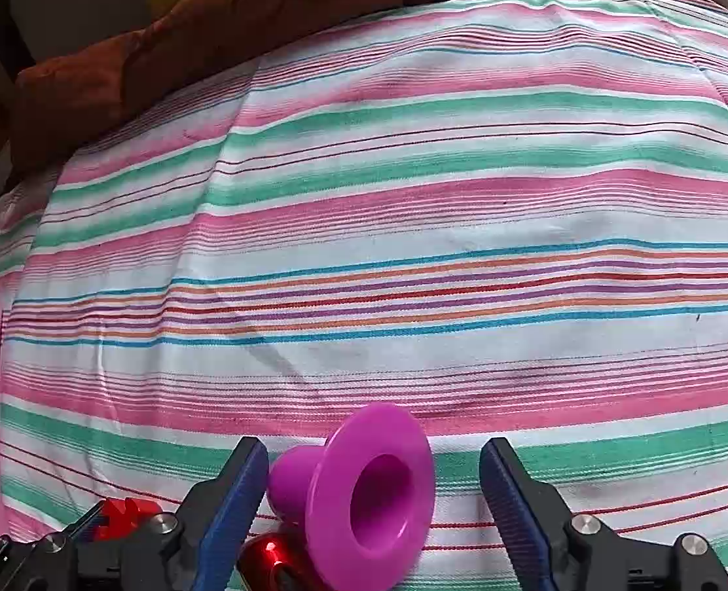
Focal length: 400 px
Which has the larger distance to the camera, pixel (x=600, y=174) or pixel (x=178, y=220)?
pixel (x=178, y=220)
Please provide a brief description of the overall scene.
A dark gripper with two fingers reaches in from the bottom of the view, over a light fabric with pink, green, blue and other coloured stripes. A flared magenta object lies between the fingers, with a shiny red object partly visible beside it. Something brown lies along the upper left edge of the fabric.
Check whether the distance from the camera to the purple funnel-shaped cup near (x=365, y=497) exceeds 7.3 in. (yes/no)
no
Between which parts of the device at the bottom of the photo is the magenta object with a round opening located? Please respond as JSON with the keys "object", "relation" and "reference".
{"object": "magenta object with a round opening", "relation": "between", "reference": "the two gripper fingers"}
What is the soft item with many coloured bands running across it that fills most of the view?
A striped cloth.
